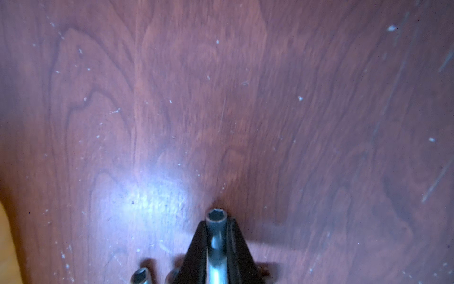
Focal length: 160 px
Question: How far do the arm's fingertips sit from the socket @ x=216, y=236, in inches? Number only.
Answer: 0.4

